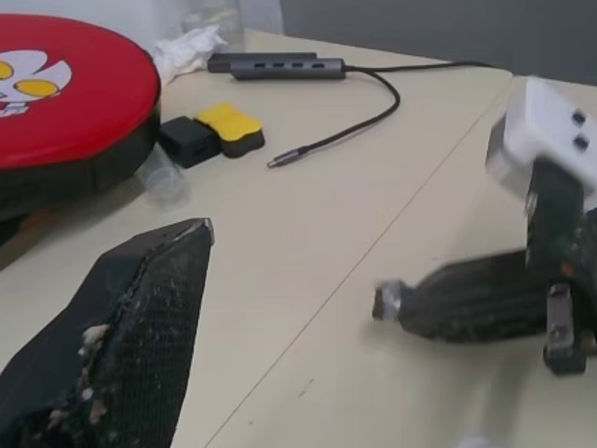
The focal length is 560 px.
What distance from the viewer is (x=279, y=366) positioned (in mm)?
305

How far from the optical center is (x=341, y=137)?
1.636 ft

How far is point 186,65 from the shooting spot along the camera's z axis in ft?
2.28

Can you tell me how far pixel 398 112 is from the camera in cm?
52.7

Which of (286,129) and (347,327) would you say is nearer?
(347,327)

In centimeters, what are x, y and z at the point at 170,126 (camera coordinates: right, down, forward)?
(-11.6, -9.0, 52.2)

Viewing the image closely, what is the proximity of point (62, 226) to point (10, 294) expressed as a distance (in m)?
0.07

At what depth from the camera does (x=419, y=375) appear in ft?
0.93

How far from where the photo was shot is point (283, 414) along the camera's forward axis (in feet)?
0.92

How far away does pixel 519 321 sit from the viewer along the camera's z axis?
221 millimetres

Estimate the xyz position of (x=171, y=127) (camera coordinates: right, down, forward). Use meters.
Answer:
(-0.114, -0.088, 0.519)

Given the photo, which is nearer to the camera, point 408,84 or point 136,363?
point 136,363

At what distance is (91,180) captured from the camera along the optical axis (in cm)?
40.2

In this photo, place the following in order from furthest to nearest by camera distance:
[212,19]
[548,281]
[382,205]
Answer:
[212,19]
[382,205]
[548,281]

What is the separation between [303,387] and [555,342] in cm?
14.3

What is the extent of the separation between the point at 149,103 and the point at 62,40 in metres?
0.11

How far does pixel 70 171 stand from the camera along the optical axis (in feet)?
1.26

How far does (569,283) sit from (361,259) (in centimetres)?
18.0

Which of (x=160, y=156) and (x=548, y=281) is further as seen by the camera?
(x=160, y=156)

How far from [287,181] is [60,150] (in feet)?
0.55

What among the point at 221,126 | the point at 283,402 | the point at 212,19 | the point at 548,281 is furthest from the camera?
the point at 212,19

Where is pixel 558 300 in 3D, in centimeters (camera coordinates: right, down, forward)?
(9.2, 2.7, 19.2)

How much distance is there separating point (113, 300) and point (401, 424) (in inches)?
8.73
